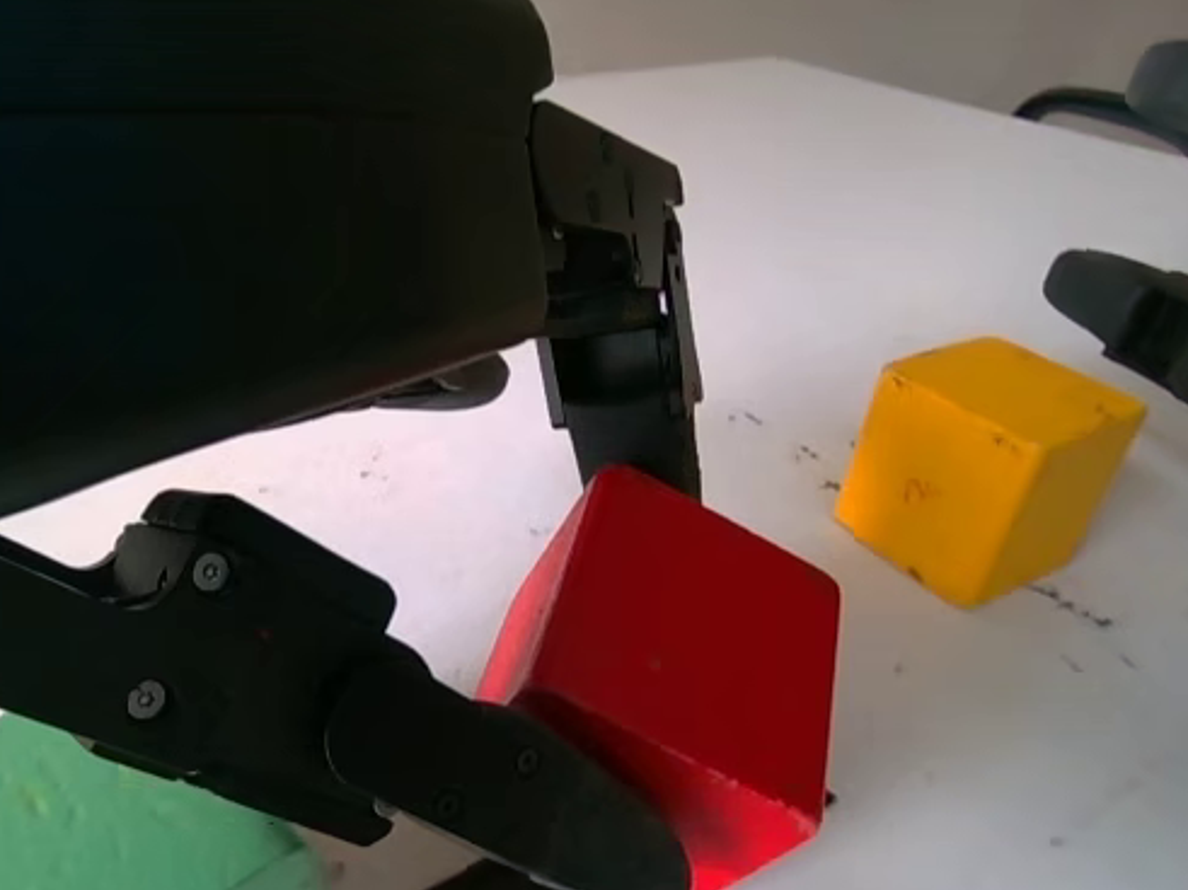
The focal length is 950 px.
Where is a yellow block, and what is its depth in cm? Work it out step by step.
Pixel: (990, 448)
Endpoints: (920, 580), (1034, 353)
Span in pixels = √((1034 - 920)² + (580 - 353)²) = 254 px
Real span ≈ 6.1 cm
Depth = focal length · real span / span in pixels = 950 · 6.1 / 254 = 22.8 cm
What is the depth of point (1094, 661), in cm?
21.7
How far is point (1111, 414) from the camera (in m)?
0.210
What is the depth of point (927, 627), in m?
0.224
